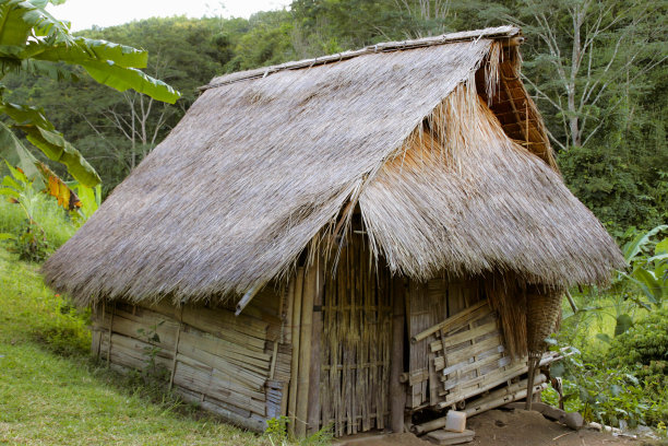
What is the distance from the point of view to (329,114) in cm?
693

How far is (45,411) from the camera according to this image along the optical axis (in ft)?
17.4

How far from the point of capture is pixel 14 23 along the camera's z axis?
17.8 feet

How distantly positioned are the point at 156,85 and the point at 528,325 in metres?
4.84

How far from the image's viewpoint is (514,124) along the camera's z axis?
755 cm

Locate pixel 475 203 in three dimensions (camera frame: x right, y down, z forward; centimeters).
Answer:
(132, -18, 574)

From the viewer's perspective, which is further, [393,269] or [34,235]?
[34,235]

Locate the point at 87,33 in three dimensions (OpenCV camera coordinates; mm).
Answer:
(-10135, -7798, 25406)

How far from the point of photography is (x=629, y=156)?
15766mm

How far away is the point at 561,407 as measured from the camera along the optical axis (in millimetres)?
7172

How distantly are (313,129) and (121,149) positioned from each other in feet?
55.6

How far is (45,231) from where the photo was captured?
1179 centimetres

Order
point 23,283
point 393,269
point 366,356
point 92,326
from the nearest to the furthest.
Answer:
point 393,269 < point 366,356 < point 92,326 < point 23,283

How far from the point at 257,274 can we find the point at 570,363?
5658 mm

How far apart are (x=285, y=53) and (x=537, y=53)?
9.19 m

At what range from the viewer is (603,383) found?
692 centimetres

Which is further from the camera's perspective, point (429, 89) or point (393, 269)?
point (429, 89)

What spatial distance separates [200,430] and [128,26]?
27.7m

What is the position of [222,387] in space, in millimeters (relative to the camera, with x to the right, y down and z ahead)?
(-1072, 1573, 5910)

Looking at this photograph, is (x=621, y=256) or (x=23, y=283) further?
(x=23, y=283)

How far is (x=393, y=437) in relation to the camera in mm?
5672

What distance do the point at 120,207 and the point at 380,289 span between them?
12.4 ft

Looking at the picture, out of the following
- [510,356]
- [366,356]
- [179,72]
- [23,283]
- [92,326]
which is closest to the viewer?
[366,356]
